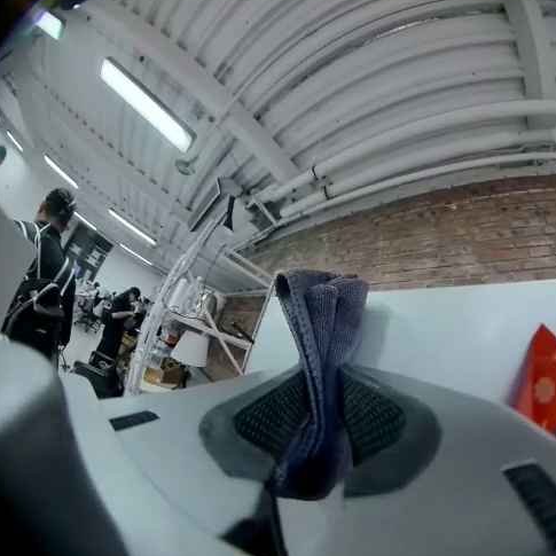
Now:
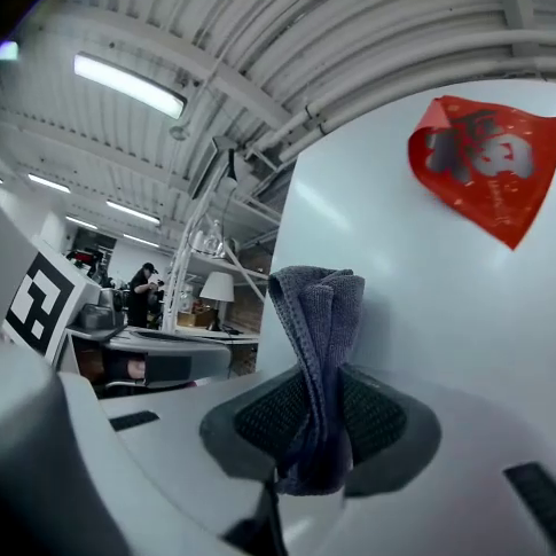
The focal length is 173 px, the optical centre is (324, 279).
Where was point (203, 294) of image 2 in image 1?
[173, 353]
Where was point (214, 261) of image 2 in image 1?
[190, 322]
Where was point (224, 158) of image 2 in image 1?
[224, 203]
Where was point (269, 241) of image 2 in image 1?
[258, 297]
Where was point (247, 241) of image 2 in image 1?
[234, 291]
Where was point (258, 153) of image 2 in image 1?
[260, 204]
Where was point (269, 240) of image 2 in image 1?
[258, 296]
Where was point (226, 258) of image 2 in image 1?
[203, 320]
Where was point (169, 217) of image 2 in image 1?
[167, 239]
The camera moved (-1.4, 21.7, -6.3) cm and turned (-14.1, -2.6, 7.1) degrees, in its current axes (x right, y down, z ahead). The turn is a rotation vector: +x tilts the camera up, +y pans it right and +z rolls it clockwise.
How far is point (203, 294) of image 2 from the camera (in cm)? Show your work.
Same point in image 1: (173, 353)
Lens distortion: too large to triangulate
Depth by eye ≈ 89.2 cm
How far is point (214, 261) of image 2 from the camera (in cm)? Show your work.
Same point in image 1: (190, 322)
Lens distortion: too large to triangulate
Depth by eye ≈ 90.0 cm
